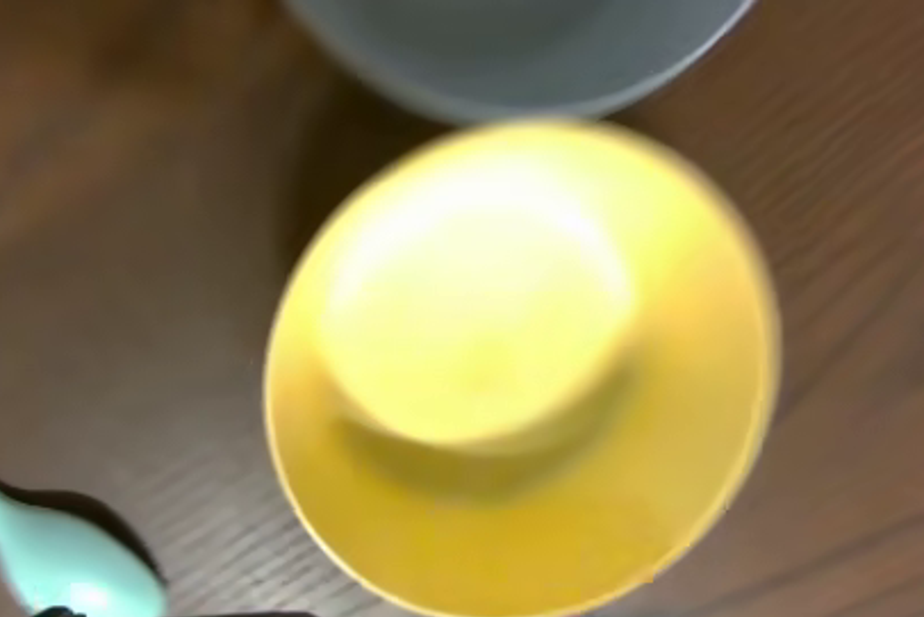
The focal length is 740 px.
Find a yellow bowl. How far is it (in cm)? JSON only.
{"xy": [506, 504], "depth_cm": 21.0}
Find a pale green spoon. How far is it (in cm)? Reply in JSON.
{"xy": [60, 558], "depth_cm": 20.7}
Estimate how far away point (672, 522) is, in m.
0.186
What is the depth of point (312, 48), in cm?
18.2
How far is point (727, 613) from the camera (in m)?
0.245
